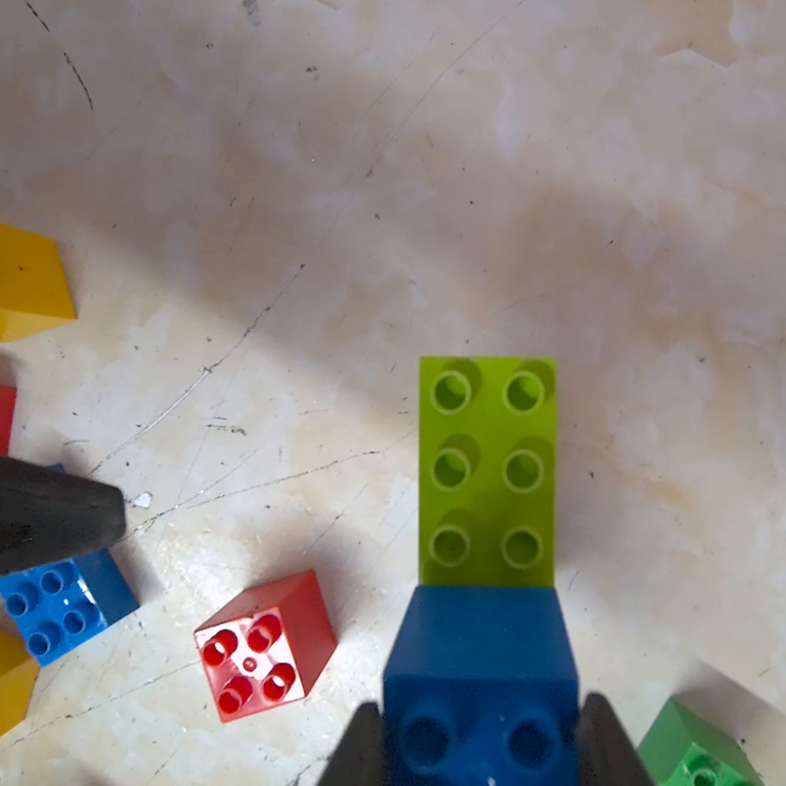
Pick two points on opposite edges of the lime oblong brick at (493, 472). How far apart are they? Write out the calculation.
Actual size ≈ 2.9 cm
Opposite edges: (420, 471), (554, 473)
Size in pixels = √((554 - 420)² + (473 - 471)²) = 134 px
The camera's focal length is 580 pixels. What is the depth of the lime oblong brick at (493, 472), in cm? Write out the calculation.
Depth = focal length × actual size / size in pixels = 580 × 2.9 / 134 = 12.6 cm
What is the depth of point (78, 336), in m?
0.234
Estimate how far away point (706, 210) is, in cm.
22.1
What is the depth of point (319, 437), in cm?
23.1
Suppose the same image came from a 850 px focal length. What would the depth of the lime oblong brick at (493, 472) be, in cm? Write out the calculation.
Depth = focal length × actual size / size in pixels = 850 × 2.9 / 134 = 18.4 cm
